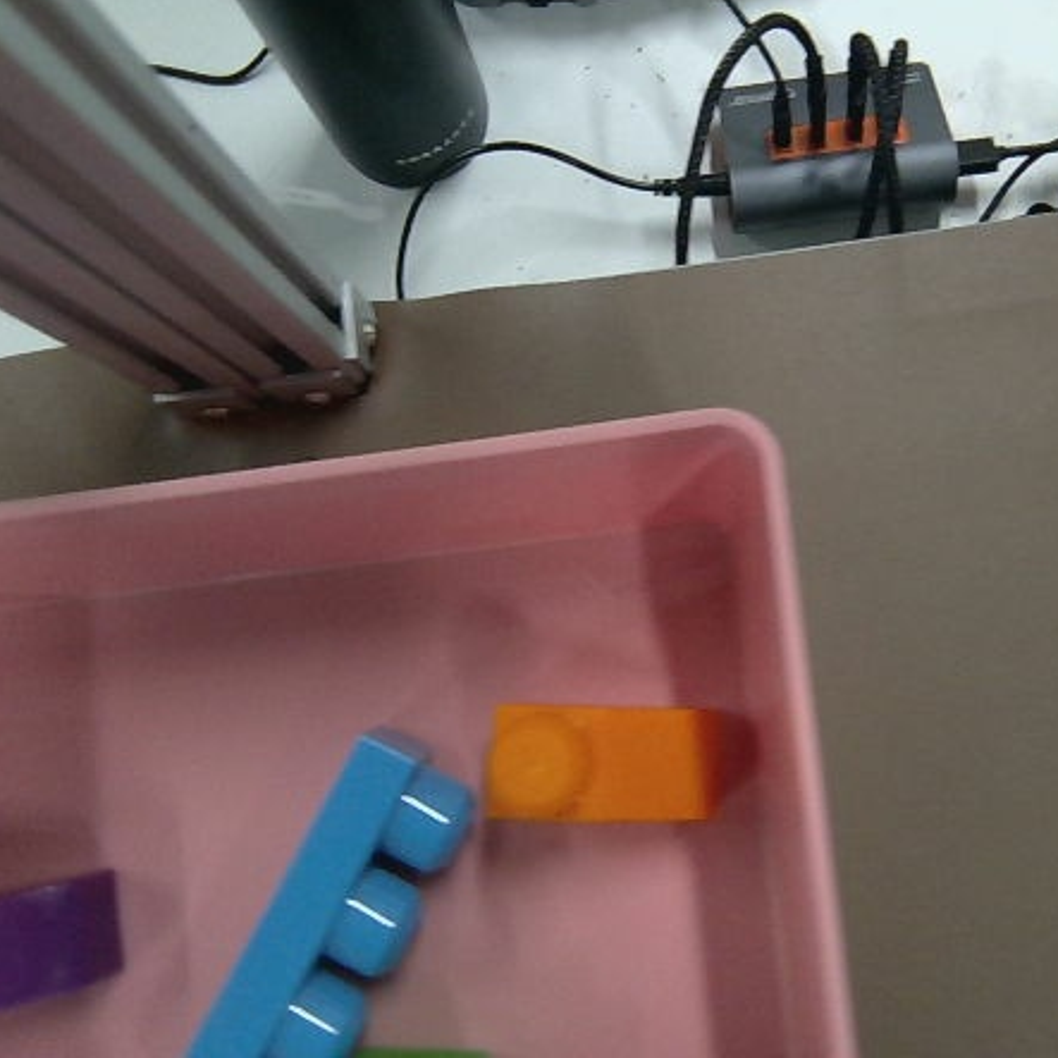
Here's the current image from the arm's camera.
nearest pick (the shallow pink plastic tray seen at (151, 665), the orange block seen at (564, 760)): The orange block
